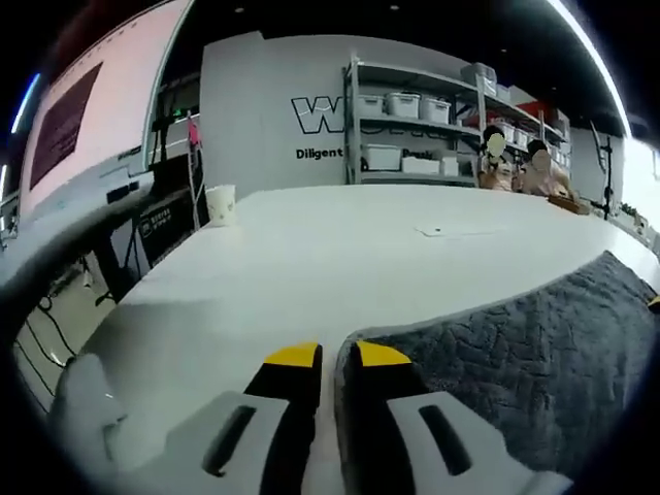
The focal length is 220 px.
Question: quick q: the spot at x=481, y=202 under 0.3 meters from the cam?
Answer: no

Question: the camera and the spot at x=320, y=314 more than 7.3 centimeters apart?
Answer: yes

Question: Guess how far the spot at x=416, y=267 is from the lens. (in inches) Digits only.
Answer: 9.5

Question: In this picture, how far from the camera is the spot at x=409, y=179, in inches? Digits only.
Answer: 91.8

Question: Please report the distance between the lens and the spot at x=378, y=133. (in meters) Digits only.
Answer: 2.359

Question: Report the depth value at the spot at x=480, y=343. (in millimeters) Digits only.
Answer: 122

